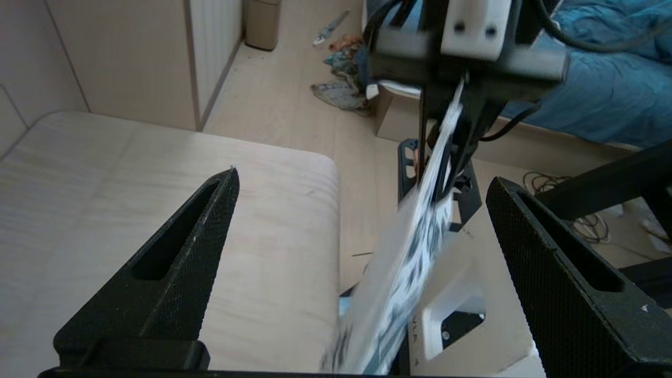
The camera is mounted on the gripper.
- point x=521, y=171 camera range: 169.9 centimeters
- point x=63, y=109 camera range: 40.4 centimeters
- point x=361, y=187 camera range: 144.7 centimeters
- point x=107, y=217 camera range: 33.3 centimeters
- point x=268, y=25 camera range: 178.6 centimeters
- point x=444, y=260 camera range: 39.1 centimeters
